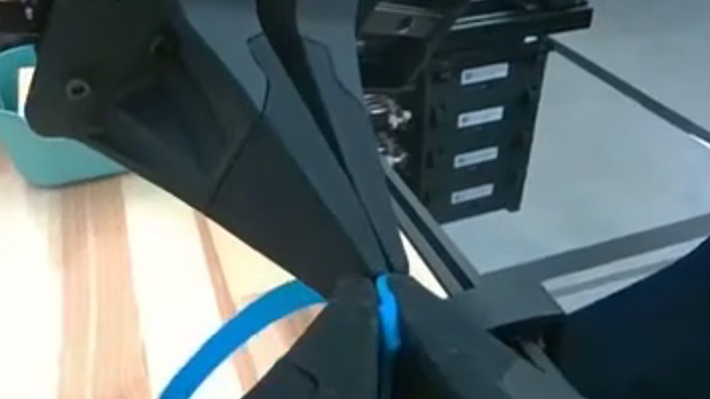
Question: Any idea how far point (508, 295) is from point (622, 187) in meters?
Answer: 1.63 m

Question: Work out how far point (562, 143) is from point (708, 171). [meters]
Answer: 0.40 m

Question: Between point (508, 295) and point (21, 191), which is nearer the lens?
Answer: Point (508, 295)

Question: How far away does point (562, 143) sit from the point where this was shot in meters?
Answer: 1.99 m

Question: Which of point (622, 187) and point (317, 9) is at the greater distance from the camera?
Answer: Point (622, 187)

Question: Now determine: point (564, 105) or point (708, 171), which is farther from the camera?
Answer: Point (564, 105)

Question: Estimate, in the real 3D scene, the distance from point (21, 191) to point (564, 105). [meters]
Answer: 2.03 m

